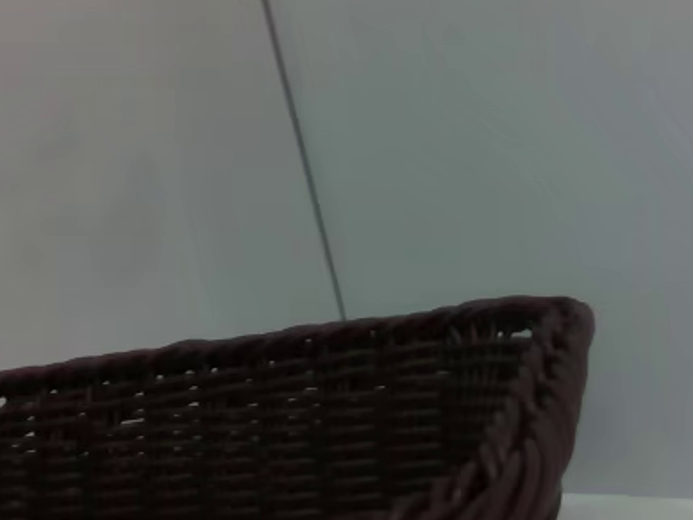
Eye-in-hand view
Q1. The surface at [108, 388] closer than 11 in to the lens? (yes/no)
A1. No.

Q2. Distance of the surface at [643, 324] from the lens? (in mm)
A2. Approximately 418 mm.

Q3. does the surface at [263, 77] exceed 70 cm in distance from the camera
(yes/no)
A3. No.

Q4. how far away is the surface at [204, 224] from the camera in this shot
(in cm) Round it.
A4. Approximately 51 cm.

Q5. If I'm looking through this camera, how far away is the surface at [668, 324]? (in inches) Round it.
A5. Approximately 16 in.

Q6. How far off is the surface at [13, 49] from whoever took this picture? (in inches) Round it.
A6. Approximately 20 in.

